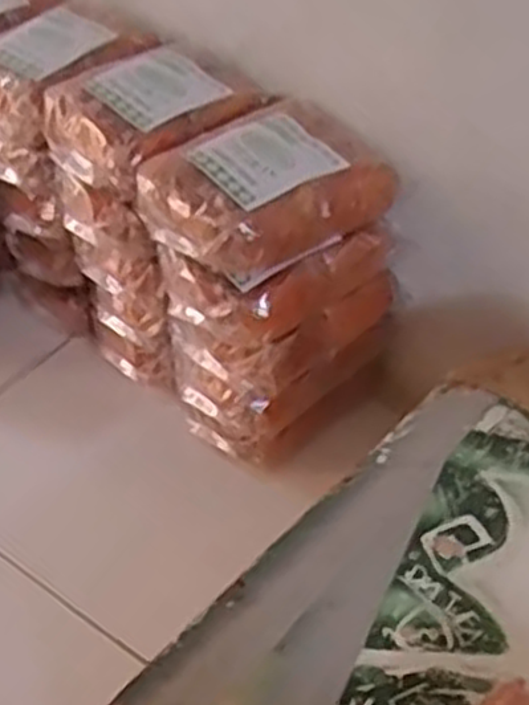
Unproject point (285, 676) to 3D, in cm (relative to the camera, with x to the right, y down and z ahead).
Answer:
(1.3, 20.1, 56.2)

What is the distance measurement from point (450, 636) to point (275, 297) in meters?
0.310

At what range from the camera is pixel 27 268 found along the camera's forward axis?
1.013 meters

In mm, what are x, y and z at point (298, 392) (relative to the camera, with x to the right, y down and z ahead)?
(31, 37, 846)

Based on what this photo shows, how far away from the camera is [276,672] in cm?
56.4

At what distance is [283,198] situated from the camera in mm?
730

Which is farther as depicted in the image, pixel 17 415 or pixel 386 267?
pixel 17 415

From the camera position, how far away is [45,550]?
920mm

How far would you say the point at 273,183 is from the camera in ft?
2.408

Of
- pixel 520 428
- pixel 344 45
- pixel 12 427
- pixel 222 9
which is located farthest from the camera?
pixel 12 427

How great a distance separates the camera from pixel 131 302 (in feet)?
3.000

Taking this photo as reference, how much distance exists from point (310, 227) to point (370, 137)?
0.350 ft

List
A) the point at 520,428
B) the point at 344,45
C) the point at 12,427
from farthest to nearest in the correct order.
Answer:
the point at 12,427
the point at 344,45
the point at 520,428

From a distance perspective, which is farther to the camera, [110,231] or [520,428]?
[110,231]

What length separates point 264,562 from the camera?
0.621 metres

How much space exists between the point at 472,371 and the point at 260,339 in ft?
0.564

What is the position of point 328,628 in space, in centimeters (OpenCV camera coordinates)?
(4.1, 17.7, 58.2)

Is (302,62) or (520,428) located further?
(302,62)

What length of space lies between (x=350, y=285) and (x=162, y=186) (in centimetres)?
18.1

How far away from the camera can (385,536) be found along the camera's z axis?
0.628m

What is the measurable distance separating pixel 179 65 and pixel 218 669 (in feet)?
1.760

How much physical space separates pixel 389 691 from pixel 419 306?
1.348ft

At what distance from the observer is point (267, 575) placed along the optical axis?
61.3 cm
